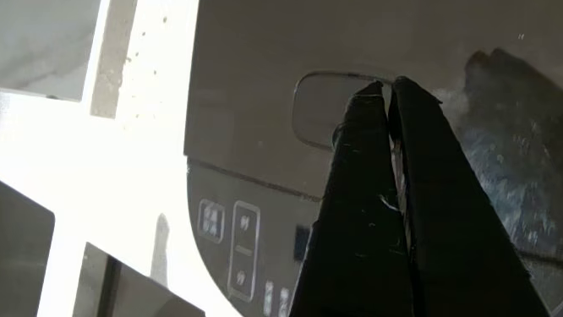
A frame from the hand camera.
- Quick one: depth of the surface at (123, 157)?
1. 0.493 m 2. 1.203 m 3. 0.770 m
- 3
- depth from camera for the oblong release button @ (319, 107)
1. 0.438 m 2. 0.234 m
- 2
- What's the depth of the surface at (358, 130) in this frame?
1. 0.074 m 2. 0.179 m 3. 0.115 m 4. 0.278 m
- 3
- Give me the difference in range between the surface at (303, 84) and the surface at (364, 282), the first being farther.
1. 0.086 m 2. 0.161 m 3. 0.301 m
- 2
